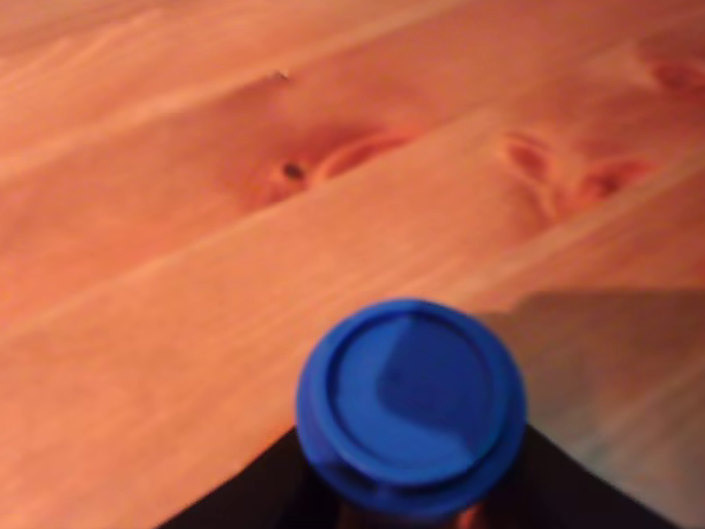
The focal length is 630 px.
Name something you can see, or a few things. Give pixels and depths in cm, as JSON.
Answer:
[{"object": "table", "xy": [142, 213], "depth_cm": 16.9}, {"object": "dark blue coffee capsule", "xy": [410, 407], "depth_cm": 9.4}]

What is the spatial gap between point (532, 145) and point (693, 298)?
62 millimetres

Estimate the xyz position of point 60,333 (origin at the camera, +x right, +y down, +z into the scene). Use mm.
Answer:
(-67, 16, 149)

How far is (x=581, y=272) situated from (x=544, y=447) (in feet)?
0.245

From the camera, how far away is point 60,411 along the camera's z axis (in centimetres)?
13.9

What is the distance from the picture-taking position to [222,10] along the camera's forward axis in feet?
0.715

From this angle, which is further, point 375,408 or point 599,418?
point 599,418

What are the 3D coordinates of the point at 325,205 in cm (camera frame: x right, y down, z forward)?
(-0.7, -1.6, 17.2)

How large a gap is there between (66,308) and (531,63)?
158mm

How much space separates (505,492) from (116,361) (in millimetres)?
92

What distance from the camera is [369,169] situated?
180 millimetres

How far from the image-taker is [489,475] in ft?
0.297

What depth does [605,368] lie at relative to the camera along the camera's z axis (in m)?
0.147

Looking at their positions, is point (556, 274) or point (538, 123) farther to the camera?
point (538, 123)

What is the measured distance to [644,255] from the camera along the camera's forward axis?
0.165 m

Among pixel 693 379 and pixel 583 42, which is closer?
pixel 693 379

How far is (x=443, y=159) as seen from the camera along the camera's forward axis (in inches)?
7.19

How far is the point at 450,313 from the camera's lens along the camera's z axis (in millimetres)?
102
